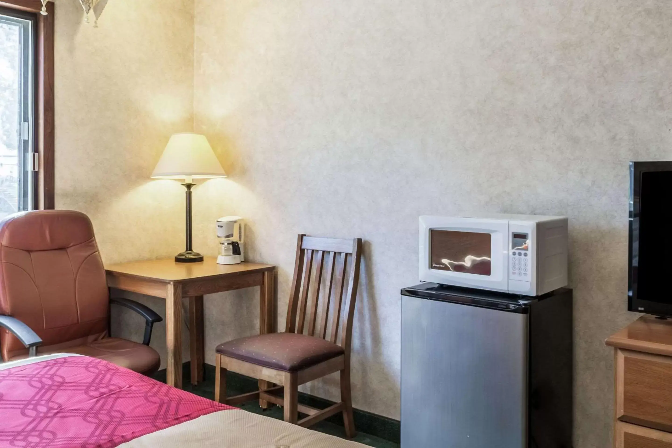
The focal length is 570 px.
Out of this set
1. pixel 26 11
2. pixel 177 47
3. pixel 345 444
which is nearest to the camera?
pixel 345 444

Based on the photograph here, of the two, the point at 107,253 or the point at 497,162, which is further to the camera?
the point at 107,253

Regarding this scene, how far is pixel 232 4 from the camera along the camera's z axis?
3.60 metres

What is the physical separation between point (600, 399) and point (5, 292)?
2.67 m

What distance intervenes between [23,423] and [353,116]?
6.97 ft

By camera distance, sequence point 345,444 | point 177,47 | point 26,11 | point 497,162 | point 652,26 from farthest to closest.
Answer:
1. point 177,47
2. point 26,11
3. point 497,162
4. point 652,26
5. point 345,444

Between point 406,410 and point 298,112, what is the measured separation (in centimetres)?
178

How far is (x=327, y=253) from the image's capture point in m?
3.18

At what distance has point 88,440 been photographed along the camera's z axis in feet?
4.52

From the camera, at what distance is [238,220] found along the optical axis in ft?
11.7

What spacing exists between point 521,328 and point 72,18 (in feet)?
9.38

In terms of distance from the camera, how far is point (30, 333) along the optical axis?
2447 mm

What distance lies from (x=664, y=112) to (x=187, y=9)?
9.62 feet

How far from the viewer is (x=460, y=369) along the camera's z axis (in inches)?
85.2

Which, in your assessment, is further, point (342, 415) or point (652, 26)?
point (342, 415)

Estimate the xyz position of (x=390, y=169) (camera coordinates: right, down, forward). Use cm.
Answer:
(28, -28, 291)

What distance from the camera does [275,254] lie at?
3.44 metres

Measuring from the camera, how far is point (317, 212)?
127 inches

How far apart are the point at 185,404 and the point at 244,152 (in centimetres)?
219

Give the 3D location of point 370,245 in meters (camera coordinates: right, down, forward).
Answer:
(0.18, 0.11, 3.00)

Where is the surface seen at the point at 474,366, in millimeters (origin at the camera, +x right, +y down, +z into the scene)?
(514, 530, 2125)

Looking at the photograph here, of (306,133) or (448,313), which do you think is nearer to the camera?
(448,313)

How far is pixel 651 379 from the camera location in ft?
5.82
